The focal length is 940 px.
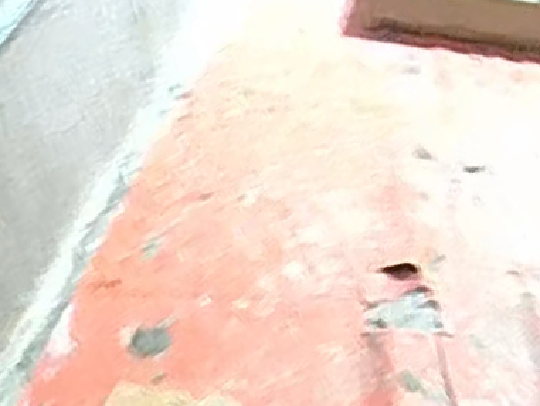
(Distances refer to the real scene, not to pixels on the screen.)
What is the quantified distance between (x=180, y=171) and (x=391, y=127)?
30.3 centimetres

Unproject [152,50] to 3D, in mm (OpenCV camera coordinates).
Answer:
(-162, -213, 1351)

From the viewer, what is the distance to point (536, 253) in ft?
3.721

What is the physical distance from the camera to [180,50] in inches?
56.75

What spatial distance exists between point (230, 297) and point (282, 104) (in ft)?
1.201

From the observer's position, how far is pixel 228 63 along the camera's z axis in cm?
143.7

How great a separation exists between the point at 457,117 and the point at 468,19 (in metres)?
0.251

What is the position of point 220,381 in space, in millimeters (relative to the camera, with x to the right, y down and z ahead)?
(-52, 192, 1031)

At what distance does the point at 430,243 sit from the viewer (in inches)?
45.17

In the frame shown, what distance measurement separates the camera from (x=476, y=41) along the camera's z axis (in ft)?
4.921

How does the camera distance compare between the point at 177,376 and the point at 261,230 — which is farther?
the point at 261,230

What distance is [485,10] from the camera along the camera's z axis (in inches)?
58.35

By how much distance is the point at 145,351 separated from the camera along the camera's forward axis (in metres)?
1.057

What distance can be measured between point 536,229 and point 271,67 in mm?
488

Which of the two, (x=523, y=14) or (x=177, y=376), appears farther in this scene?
(x=523, y=14)

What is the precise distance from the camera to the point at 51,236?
1105 millimetres

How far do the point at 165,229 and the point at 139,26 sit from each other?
0.936 ft

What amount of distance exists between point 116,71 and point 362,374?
0.507 m

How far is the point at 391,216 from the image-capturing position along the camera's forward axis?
46.73 inches

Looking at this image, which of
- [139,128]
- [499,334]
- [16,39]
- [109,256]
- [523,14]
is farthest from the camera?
[523,14]

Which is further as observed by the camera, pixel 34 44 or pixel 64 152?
pixel 64 152

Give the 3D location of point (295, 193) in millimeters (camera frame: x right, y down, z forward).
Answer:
(34, -12, 1224)

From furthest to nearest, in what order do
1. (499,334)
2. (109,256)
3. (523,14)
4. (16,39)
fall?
1. (523,14)
2. (109,256)
3. (499,334)
4. (16,39)
